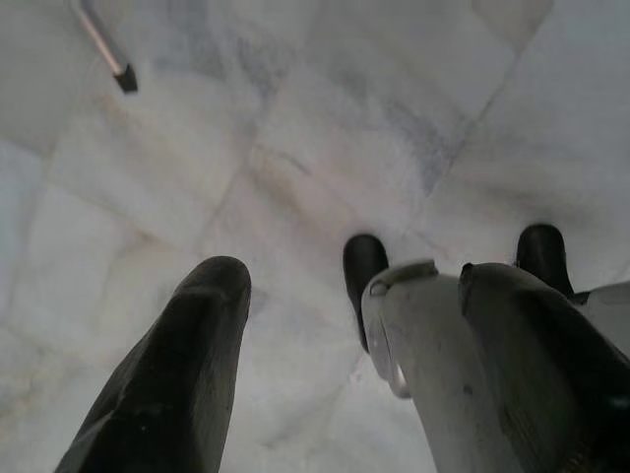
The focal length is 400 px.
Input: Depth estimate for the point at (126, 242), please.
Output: The z-distance from the camera to the point at (126, 242) is 65.3 cm.
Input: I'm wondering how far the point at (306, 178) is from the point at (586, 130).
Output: Measured in 3D, the distance from the point at (586, 130) to the point at (306, 178) is 43.8 cm.
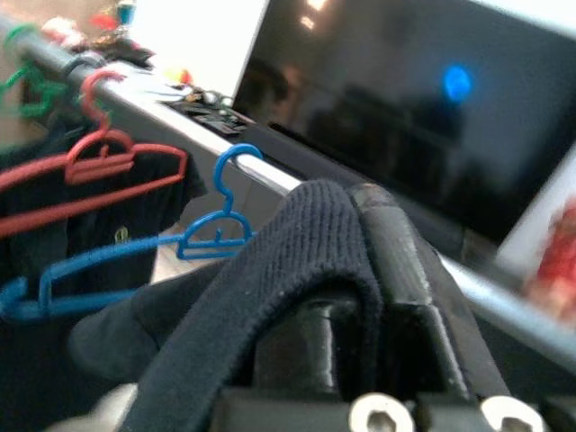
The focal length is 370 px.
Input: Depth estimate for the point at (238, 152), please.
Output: The z-distance from the camera to the point at (238, 152) is 32.1 cm.
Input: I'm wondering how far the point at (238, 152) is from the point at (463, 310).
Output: Measured in 3D, the distance from the point at (463, 310) to the point at (238, 152) is 26.3 cm.
